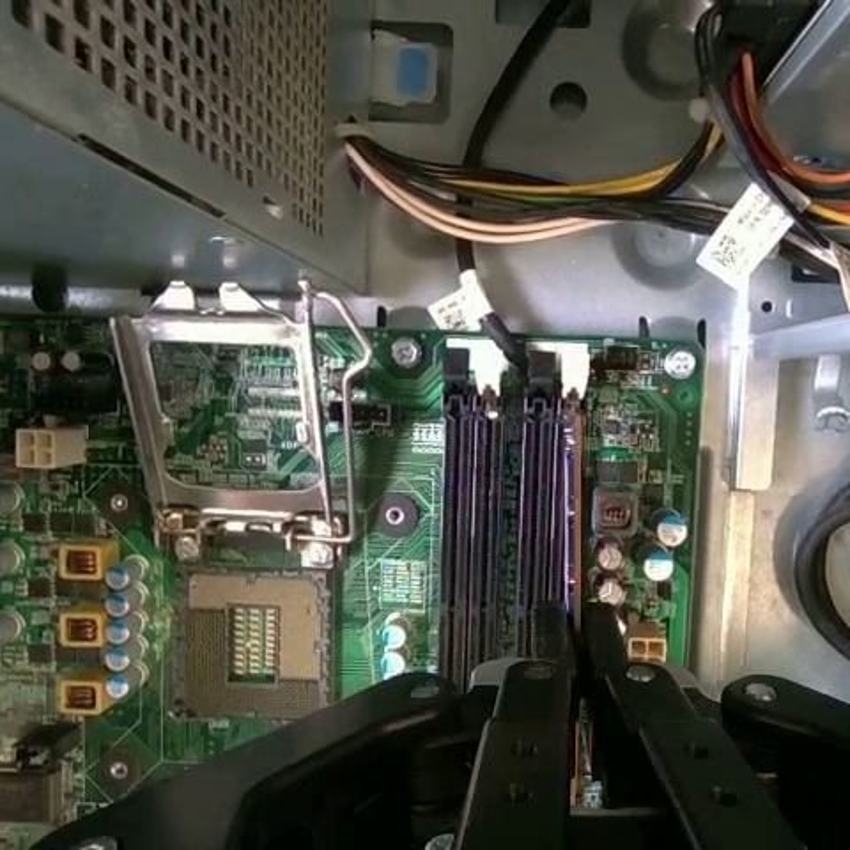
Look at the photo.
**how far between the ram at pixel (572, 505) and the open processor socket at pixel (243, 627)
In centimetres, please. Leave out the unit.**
9.5

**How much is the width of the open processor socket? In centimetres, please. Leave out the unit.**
3.9

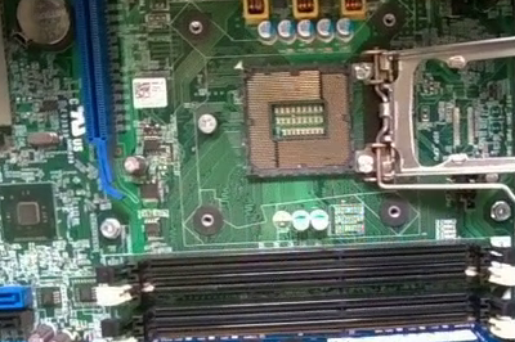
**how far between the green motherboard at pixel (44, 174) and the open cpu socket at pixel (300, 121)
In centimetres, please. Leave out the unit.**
10.3

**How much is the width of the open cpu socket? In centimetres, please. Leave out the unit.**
3.9

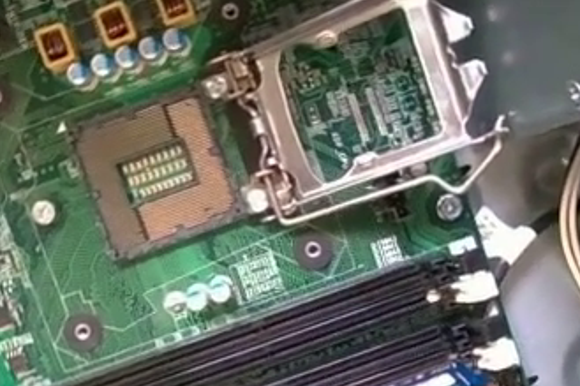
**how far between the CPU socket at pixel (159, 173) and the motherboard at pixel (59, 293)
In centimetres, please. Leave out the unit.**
4.8

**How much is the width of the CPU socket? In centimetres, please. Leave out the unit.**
3.9

